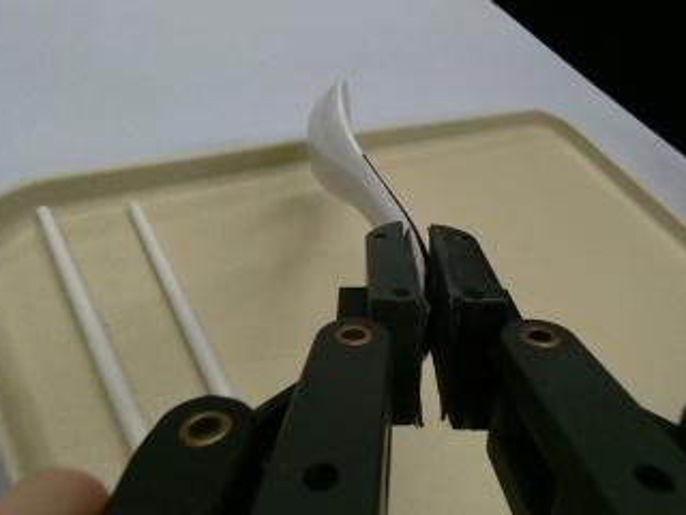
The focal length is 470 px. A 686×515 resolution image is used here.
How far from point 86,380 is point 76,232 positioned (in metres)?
0.053

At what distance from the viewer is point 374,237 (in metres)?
0.104

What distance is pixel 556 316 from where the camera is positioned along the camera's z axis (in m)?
0.221

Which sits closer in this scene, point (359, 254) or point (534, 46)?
point (359, 254)

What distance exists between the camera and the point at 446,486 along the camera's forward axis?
149 mm

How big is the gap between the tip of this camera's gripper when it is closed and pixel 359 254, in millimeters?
89

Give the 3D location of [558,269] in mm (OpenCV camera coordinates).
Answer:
(117, 6, 245)

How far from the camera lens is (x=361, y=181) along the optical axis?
15.4 cm

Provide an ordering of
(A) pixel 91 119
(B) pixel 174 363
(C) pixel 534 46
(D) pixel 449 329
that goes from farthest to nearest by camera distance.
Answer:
(C) pixel 534 46, (A) pixel 91 119, (B) pixel 174 363, (D) pixel 449 329

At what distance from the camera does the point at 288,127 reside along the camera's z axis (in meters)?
0.244

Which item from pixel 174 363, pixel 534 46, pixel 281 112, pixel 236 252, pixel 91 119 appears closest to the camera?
pixel 174 363

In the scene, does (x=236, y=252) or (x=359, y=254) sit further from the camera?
(x=359, y=254)

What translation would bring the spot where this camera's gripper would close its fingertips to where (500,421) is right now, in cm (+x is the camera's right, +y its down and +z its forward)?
(0.9, 1.9, -3.8)

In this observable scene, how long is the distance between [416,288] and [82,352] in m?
0.104

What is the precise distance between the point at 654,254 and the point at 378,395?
0.310 metres

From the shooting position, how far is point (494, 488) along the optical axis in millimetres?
154

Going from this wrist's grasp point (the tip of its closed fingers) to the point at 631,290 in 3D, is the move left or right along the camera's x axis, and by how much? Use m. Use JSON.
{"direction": "right", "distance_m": 0.150}

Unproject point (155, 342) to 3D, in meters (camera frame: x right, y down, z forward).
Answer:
(-0.057, 0.026, 0.146)

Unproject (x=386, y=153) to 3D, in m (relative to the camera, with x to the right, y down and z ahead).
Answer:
(0.024, -0.057, 0.254)

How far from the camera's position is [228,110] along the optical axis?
23.6 centimetres

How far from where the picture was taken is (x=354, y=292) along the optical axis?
0.308 ft

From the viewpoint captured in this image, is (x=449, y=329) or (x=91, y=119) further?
(x=91, y=119)

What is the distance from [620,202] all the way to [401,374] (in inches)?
12.32

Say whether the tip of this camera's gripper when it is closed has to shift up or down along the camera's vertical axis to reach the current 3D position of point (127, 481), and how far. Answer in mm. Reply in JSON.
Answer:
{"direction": "down", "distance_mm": 17}

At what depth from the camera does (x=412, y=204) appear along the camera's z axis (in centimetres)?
23.6

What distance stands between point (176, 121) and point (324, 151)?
88 mm

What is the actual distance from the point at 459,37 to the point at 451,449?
0.387m
